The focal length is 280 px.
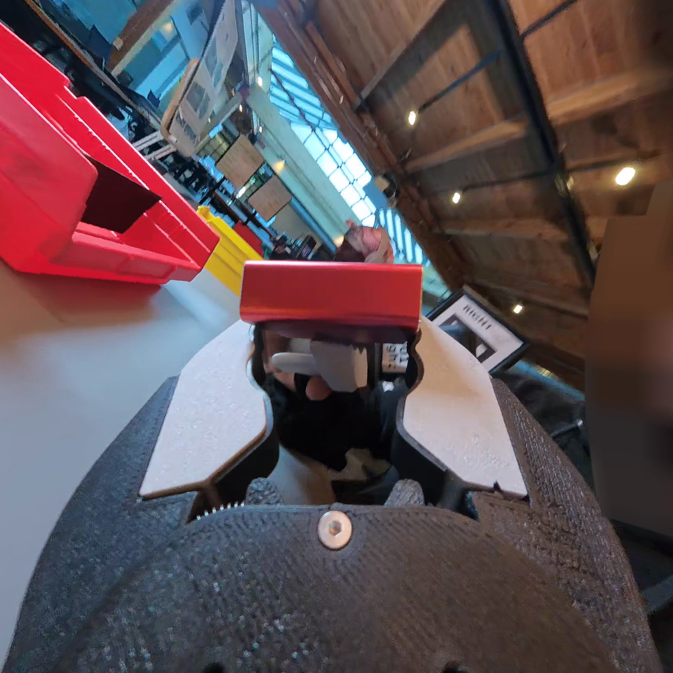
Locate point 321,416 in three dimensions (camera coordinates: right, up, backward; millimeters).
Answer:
(-18, -94, -333)

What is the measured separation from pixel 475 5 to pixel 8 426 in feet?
12.887

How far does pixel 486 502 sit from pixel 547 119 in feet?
10.831

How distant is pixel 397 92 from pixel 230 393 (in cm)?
509.1

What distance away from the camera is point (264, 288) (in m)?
0.110

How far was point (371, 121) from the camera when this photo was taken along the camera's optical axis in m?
4.502

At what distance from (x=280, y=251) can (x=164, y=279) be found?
3064mm

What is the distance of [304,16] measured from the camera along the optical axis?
149.01 inches

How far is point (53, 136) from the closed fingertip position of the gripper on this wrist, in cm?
22.8

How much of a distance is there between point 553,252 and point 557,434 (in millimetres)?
4467

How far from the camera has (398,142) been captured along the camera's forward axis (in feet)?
15.037

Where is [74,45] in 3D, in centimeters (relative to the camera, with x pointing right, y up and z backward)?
(-191.3, 212.5, -206.4)

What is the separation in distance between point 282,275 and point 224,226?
0.813 metres

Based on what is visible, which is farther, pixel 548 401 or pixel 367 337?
pixel 548 401

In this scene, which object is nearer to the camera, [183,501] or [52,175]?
[183,501]

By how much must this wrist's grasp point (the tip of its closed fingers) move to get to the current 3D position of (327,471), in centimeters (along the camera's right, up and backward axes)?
(-1.1, -18.6, -22.5)

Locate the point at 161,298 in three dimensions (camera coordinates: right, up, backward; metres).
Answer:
(-0.226, 0.049, -0.364)

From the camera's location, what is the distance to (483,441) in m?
0.070

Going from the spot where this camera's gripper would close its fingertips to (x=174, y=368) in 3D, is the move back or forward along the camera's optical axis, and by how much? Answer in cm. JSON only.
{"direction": "forward", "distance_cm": 13.5}

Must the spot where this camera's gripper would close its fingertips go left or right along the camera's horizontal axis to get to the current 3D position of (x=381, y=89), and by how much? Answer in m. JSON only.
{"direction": "right", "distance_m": 0.637}

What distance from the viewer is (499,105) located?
290.8 cm

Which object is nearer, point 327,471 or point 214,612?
point 214,612

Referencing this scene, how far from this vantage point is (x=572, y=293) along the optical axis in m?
3.949

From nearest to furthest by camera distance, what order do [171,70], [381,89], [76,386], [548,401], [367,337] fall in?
[367,337] < [76,386] < [548,401] < [381,89] < [171,70]

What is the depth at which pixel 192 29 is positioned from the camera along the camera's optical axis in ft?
14.789

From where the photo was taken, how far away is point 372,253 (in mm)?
1697

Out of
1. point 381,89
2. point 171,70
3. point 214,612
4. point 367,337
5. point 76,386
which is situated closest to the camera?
point 214,612
